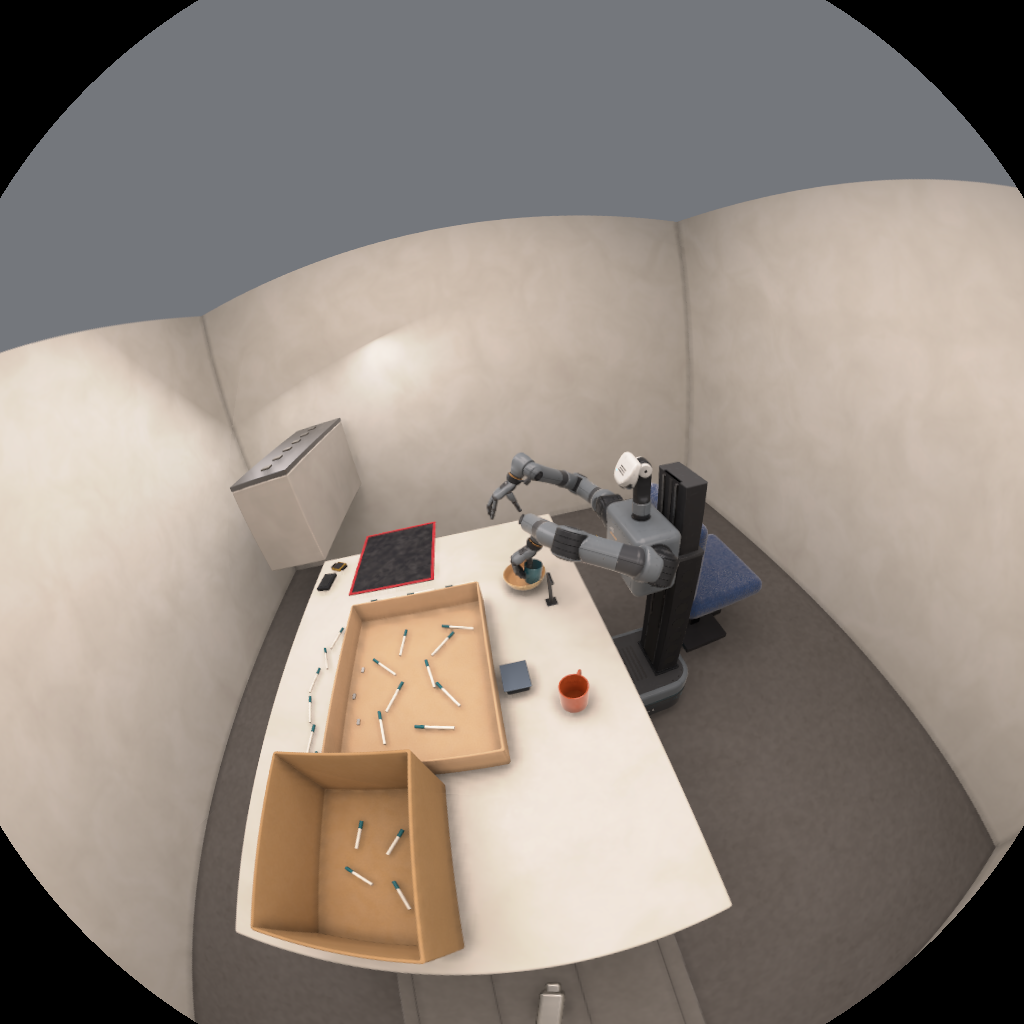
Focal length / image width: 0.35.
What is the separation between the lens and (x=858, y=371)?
3.929 ft

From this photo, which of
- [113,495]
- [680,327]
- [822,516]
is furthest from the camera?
[680,327]

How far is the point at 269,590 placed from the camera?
2639 mm

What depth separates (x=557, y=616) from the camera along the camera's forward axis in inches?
52.29

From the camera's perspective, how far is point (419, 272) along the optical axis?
7.186 feet

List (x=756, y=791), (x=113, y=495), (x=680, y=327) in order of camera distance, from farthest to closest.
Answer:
(x=680, y=327) > (x=113, y=495) > (x=756, y=791)

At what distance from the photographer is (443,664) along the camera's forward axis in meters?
1.189

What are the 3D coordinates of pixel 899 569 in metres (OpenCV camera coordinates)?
(2.093, 0.311, 1.126)

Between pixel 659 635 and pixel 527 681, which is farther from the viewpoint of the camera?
pixel 659 635

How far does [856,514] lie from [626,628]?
1620mm

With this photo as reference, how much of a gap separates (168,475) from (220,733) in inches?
67.83

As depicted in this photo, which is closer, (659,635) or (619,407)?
(659,635)

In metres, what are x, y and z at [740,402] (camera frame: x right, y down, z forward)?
(1.763, -0.845, 2.322)

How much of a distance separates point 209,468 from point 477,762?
2.749 meters

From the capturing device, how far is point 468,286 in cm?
230.5

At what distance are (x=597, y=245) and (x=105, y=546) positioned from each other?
3.816 meters

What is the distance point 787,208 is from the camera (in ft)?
3.748

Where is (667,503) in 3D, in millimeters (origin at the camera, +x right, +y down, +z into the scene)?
(544, -30, 1187)

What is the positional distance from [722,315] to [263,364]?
3.635 meters

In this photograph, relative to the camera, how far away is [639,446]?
3.166 m

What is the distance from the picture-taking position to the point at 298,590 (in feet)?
9.514

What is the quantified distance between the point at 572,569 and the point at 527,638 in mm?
415

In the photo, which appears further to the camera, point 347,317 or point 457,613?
point 347,317
